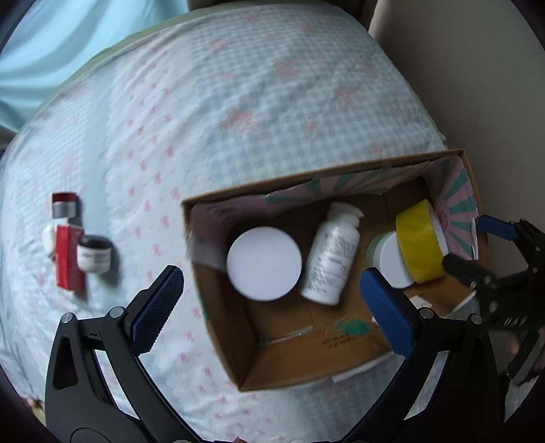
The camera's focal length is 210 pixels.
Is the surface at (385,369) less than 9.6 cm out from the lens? no
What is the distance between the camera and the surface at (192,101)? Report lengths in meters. 0.272
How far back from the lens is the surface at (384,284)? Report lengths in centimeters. 8.7
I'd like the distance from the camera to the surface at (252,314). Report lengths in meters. 0.225
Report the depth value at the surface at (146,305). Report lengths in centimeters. 7.1
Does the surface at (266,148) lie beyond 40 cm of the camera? no
